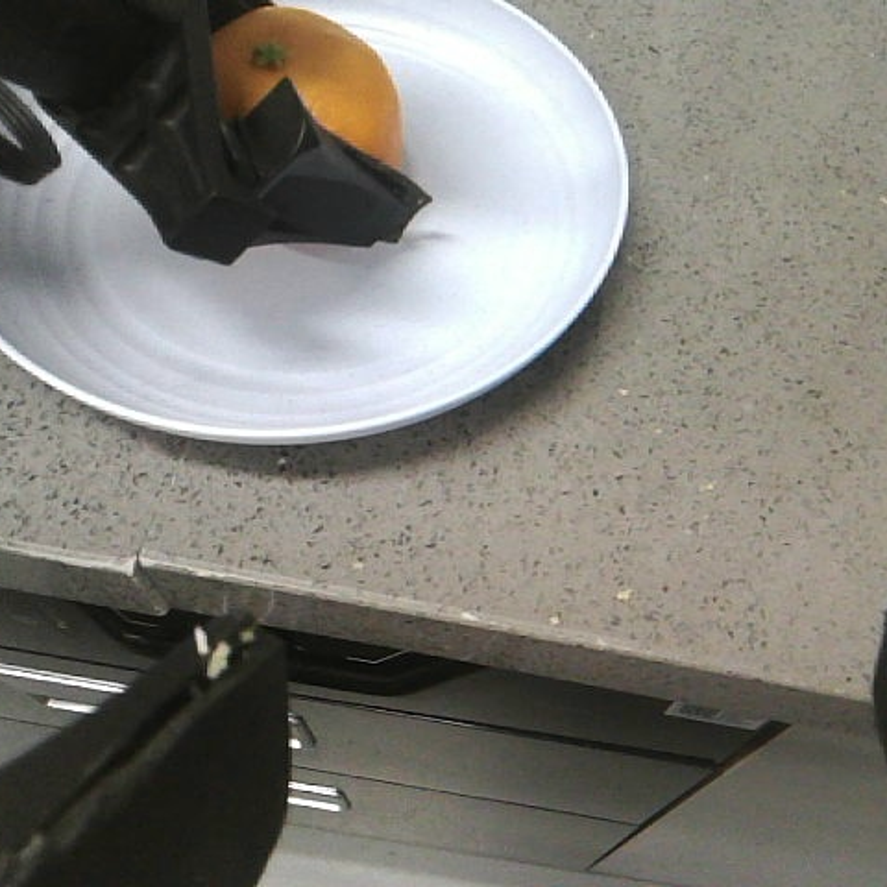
In this image, is the plate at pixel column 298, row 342 less than 10 cm from the tips of the fingers? Answer in JSON.
Answer: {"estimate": false}
What is the projected distance from the fingertips to the orange along the approach direction, in centimeters? Answer in JSON.
Answer: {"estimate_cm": 20.8}
Left or right: which way must the jaws travel to line up with the orange? Answer in JSON.
Answer: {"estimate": "left"}
Using the camera on my hand, how far up or down is the orange from where I point, in centimeters? Answer in JSON. Count down as positive.
Answer: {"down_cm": -8.0}
